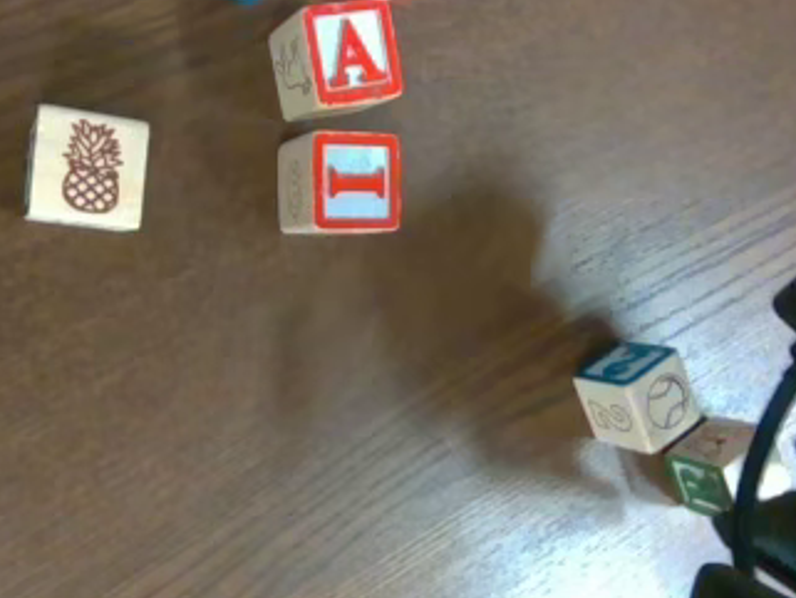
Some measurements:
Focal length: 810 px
A grasp on the blue-faced cube at (636, 398) requires a jaw opening of about 4 cm.
Measured from the camera, the blue-faced cube at (636, 398) is 29 cm away.
